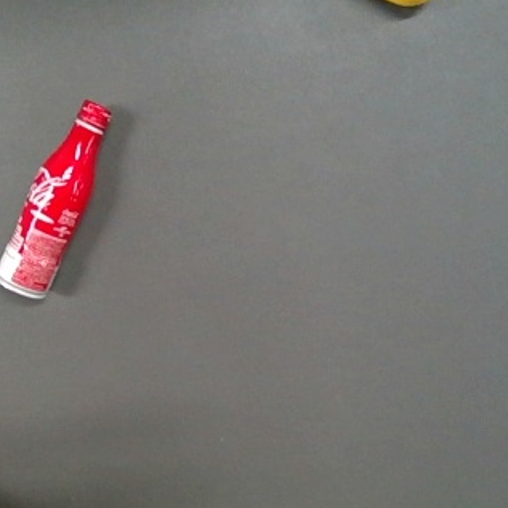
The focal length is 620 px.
What's the distance from my viewpoint to the bottle at (61, 189), in centimetres? No need to be exact.
Answer: 55
How long is the bottle at (61, 189) in reality, in centimetres? No need to be exact.
Answer: 18
To pick up the bottle at (61, 189), how wide is it across, in centimetres? No need to be exact.
Answer: 5
